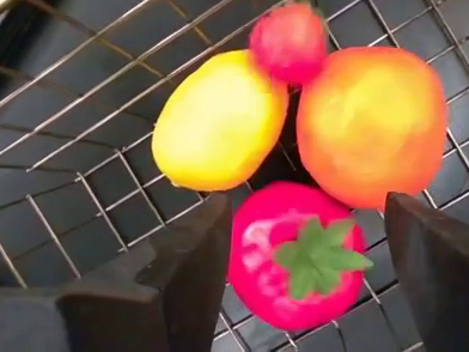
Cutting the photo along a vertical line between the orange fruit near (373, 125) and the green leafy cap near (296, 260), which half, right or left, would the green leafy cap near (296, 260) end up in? left
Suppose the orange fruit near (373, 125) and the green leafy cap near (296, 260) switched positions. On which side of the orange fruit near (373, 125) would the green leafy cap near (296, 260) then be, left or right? right
